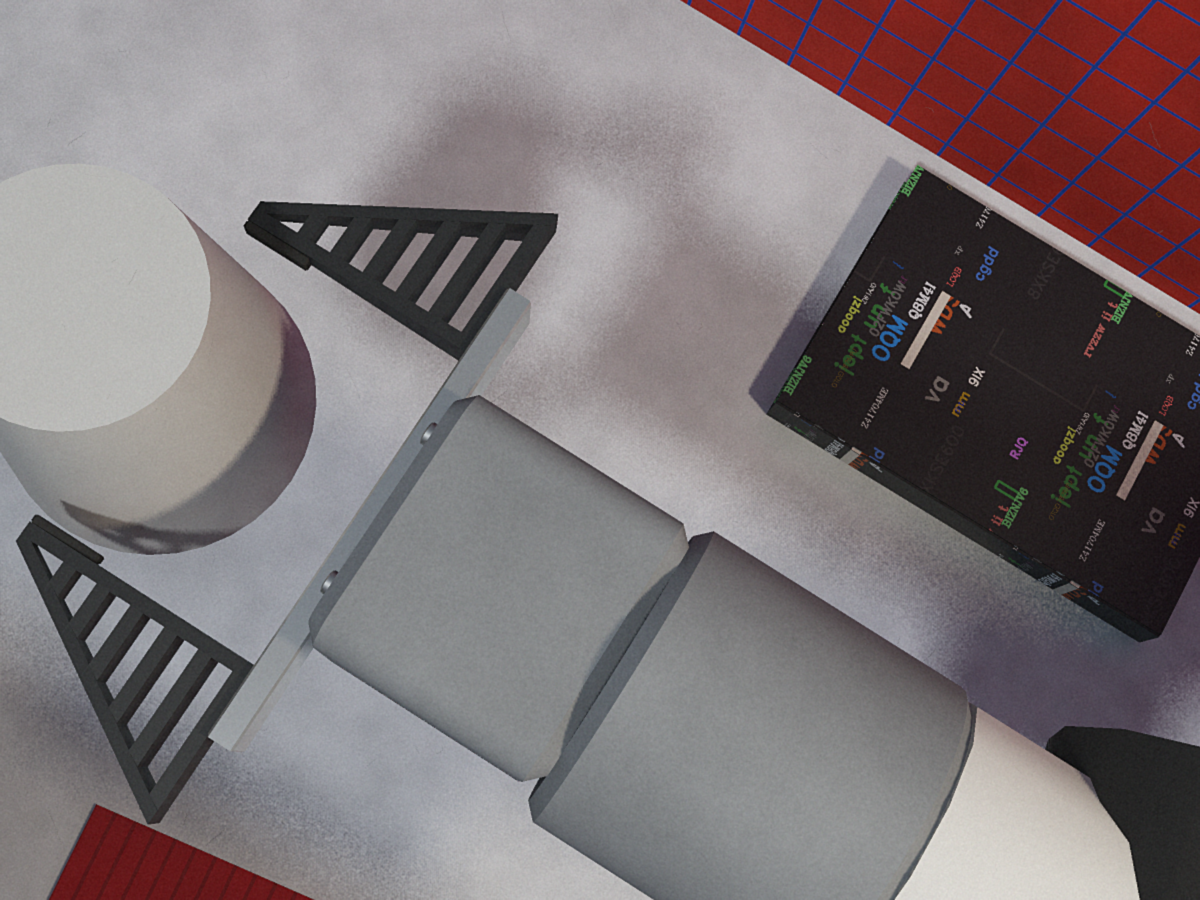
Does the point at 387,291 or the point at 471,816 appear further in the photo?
the point at 471,816

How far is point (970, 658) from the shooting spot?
655mm

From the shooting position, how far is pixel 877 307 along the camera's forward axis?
2.178 ft

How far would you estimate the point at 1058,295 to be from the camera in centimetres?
67.5

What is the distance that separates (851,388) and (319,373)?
21.2 cm

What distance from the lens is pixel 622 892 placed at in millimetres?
618

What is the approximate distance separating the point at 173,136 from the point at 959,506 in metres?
0.350

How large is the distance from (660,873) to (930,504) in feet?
1.233

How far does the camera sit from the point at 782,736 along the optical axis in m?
0.295

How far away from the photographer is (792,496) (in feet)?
2.170

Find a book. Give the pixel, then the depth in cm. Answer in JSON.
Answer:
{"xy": [1013, 403], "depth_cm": 66.1}

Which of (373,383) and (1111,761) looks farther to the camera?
(373,383)

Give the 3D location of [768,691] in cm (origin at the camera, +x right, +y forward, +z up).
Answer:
(3.1, 29.7, -4.4)

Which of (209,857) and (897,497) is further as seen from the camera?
(897,497)

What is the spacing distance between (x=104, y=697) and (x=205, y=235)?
0.300ft

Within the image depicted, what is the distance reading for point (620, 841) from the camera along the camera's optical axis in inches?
11.97

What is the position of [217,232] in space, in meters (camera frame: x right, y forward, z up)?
(-0.154, 0.658, 0.088)

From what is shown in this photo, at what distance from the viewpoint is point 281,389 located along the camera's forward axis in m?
0.347
